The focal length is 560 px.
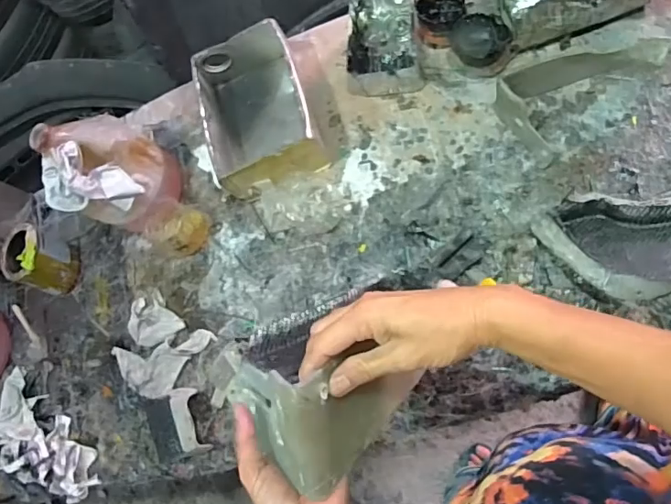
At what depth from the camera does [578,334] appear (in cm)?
33.9

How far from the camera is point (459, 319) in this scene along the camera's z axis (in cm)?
35.7

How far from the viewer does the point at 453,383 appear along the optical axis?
2.326 feet

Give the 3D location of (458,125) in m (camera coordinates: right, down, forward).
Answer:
(0.182, -0.188, 0.807)

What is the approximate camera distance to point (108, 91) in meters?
1.67

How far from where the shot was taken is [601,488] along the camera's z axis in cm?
33.8

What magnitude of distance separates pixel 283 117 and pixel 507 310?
25.86 inches

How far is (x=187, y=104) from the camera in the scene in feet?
3.31

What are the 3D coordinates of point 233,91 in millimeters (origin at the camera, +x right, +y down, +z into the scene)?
(-182, -280, 949)

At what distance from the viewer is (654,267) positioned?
60.0 cm

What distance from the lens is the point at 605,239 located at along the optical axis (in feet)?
2.13

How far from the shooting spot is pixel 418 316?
0.36 metres

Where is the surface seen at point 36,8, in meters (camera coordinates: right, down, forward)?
(-1.175, -0.913, 1.796)
